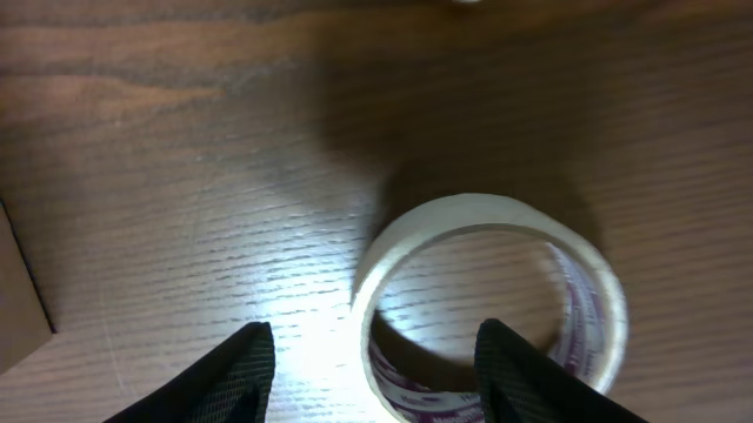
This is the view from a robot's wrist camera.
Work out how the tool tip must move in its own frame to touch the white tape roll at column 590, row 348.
right by 3.0 inches, then down by 1.1 inches, then forward by 1.1 inches
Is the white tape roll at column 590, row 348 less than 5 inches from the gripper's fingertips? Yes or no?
yes
